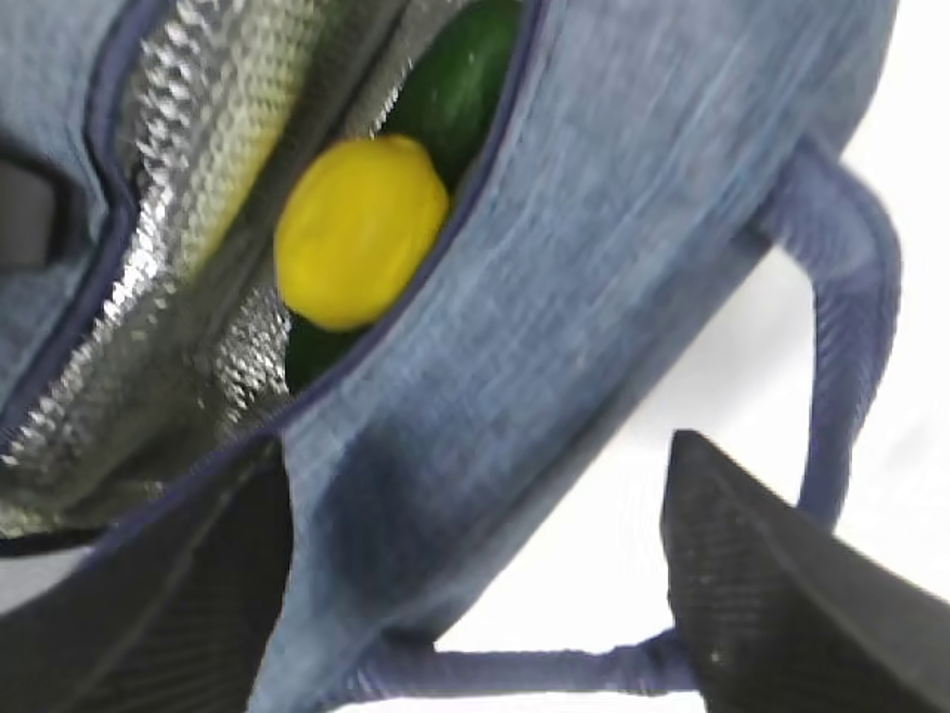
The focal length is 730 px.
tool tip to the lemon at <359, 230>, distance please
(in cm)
Close to 10.9 centimetres.
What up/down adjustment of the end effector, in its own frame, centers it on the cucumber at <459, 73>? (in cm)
Shift 5.1 centimetres up.
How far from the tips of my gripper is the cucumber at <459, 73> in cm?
Roughly 15.4 centimetres.
